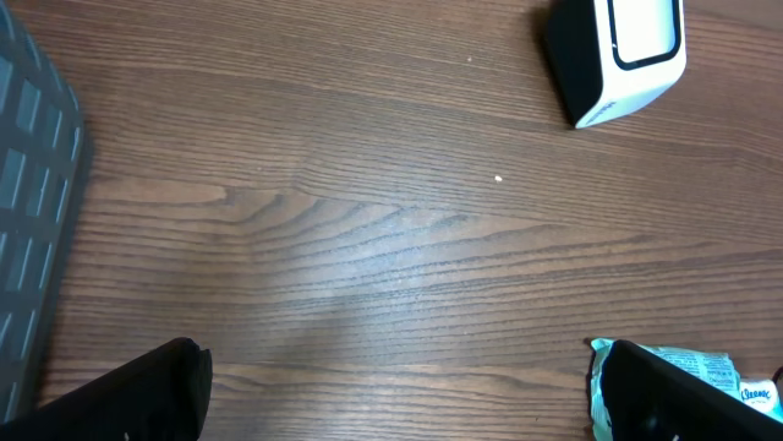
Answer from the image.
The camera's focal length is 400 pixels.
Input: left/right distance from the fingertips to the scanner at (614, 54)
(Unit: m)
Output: Looks like 0.172m to the right.
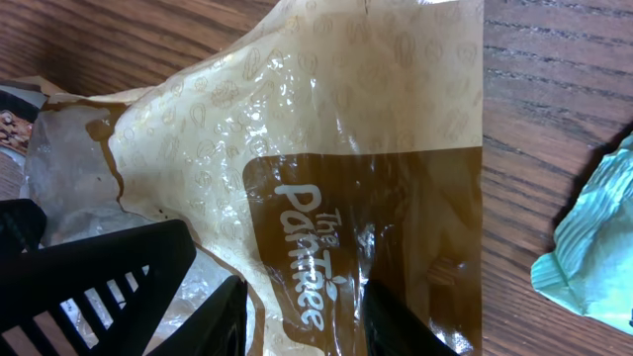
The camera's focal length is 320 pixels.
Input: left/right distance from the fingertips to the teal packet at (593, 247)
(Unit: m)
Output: Looks like 0.084m to the right.
